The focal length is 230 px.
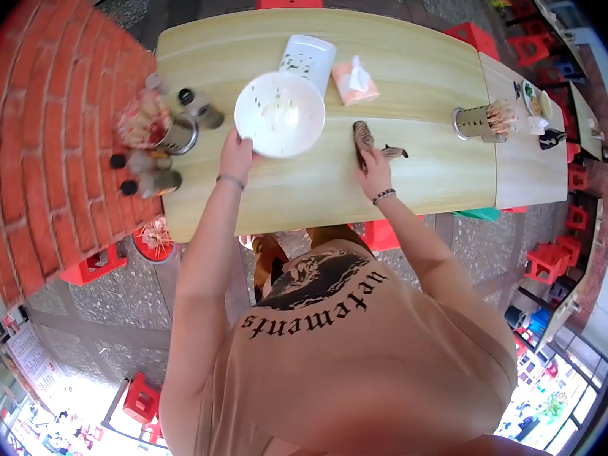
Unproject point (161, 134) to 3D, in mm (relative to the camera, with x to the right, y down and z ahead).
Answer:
(-307, -205, 408)

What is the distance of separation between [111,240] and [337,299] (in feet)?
1.425

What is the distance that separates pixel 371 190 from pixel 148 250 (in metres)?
1.124

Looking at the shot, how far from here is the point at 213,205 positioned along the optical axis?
0.366 meters

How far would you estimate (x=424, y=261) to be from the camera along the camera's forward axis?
0.392 metres

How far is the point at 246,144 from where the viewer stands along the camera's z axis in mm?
409

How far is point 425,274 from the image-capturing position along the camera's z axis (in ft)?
1.234

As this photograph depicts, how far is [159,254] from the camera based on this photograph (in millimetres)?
1083

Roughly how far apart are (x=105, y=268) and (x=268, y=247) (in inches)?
43.36

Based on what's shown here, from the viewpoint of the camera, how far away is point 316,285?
30.7cm

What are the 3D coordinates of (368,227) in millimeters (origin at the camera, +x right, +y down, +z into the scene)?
(282, -2, 999)

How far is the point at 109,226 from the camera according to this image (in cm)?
33.9

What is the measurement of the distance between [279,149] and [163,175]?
30.1 cm

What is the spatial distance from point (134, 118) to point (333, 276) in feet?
1.483

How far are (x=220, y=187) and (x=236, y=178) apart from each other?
0.032 metres

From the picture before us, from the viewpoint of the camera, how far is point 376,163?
1.747ft

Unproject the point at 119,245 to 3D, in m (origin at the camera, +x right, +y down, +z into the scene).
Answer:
(-1.286, 0.120, 1.252)

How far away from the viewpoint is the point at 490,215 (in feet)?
3.635
